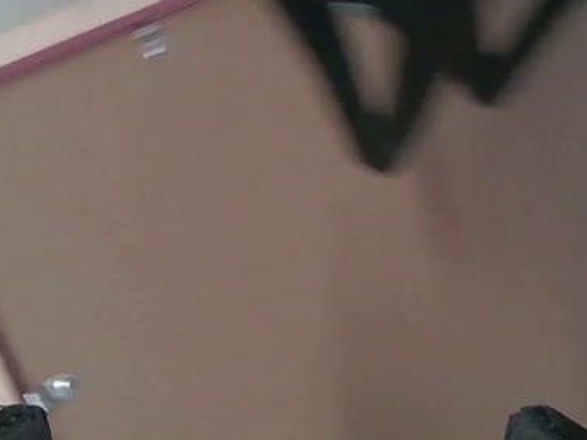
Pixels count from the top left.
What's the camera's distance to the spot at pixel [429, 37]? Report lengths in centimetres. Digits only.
14.1

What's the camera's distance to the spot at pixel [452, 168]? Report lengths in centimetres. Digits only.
27.7

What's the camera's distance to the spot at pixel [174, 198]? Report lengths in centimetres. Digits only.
25.7

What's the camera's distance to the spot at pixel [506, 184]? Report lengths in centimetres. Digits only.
27.7

